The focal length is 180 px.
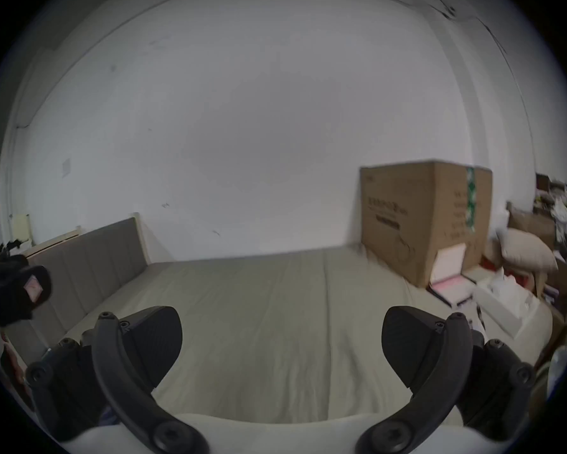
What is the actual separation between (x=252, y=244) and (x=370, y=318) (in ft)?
2.60

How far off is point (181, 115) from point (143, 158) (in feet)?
1.27

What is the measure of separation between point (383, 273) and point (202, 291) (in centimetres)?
83.0

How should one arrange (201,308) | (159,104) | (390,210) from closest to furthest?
(201,308)
(390,210)
(159,104)

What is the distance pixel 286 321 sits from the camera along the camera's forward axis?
53.4cm

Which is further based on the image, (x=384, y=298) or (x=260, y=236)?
(x=260, y=236)

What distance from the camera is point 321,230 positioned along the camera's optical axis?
110.6 cm

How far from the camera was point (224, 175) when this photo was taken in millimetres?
992

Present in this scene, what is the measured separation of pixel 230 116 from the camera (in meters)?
0.92

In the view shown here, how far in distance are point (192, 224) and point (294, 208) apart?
2.113 feet

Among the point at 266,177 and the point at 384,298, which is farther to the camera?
the point at 266,177

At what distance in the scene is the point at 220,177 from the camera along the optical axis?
0.99 metres

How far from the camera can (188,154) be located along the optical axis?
946 millimetres

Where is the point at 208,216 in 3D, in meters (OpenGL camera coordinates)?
(-0.456, 0.064, -1.037)

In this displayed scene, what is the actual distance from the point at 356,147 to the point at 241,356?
118.9cm

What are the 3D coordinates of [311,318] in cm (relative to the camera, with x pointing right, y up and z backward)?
(9.0, -29.6, -53.1)

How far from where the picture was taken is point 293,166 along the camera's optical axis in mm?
1009

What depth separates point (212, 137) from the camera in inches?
36.84

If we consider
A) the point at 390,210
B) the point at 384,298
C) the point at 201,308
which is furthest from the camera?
the point at 390,210

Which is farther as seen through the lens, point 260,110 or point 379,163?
point 379,163

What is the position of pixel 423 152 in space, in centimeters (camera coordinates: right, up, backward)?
(107.3, 55.8, -102.6)

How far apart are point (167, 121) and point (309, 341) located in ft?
4.51

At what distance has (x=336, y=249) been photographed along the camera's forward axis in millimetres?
1090
